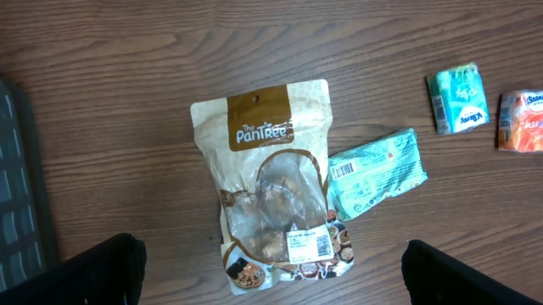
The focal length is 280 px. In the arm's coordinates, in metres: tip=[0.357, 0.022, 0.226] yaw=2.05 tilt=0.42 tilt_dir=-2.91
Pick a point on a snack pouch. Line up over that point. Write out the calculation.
Snack pouch: pixel (260, 128)
Where the gripper would land: (250, 175)
Gap right in the picture ≈ 0.010 m
Gap up in the picture ≈ 0.050 m
Picture right, in the arm's axes = (cos(yaw), sin(yaw)) = (cos(2.05), sin(2.05)) = (-0.461, 0.887)
Picture up, in the arm's axes = (-sin(yaw), cos(yaw)) = (-0.887, -0.461)
Move = gap right * picture right + gap up * picture up = 0.010 * (-0.461, 0.887) + 0.050 * (-0.887, -0.461) = (-0.049, -0.014) m
Goal = tip + move = (0.357, 0.022) + (-0.049, -0.014) = (0.308, 0.008) m
Distance to move = sqrt((-0.049)^2 + (-0.014)^2) = 0.051 m
Lined up already (within 0.02 m)? 0.051 >= 0.02, so no
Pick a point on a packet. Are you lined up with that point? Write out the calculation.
Packet: pixel (376, 170)
Where the gripper would land: (250, 175)
Gap right in the picture ≈ 0.146 m
Gap up in the picture ≈ 0.003 m
Picture right, in the arm's axes = (cos(yaw), sin(yaw)) = (cos(2.05), sin(2.05)) = (-0.461, 0.887)
Picture up, in the arm's axes = (-sin(yaw), cos(yaw)) = (-0.887, -0.461)
Move = gap right * picture right + gap up * picture up = 0.146 * (-0.461, 0.887) + 0.003 * (-0.887, -0.461) = (-0.070, 0.128) m
Goal = tip + move = (0.357, 0.022) + (-0.070, 0.128) = (0.287, 0.150) m
Distance to move = sqrt((-0.070)^2 + 0.128^2) = 0.146 m
Lined up (within 0.02 m)? 0.146 >= 0.02, so no
